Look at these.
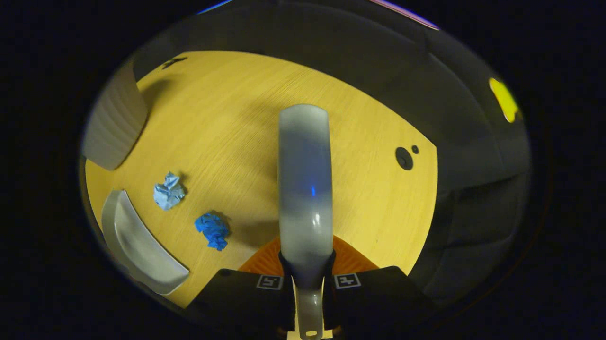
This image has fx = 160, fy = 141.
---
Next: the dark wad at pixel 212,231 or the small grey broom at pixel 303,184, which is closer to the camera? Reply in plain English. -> The small grey broom.
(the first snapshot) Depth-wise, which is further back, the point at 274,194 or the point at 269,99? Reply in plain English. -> That would be the point at 269,99.
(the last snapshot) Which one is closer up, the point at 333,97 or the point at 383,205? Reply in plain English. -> The nearer one is the point at 383,205.
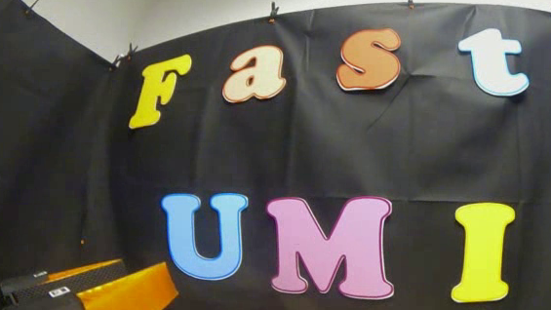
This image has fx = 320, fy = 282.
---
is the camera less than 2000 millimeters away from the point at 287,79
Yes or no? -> Yes.
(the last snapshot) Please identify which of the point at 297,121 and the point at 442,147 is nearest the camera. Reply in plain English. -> That would be the point at 442,147.
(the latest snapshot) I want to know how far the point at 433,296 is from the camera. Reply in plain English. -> Close to 674 millimeters.
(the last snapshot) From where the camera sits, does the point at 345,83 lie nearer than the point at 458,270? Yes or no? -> No.
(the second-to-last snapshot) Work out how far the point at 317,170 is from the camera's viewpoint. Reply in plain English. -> It's roughly 97 millimeters from the lens.
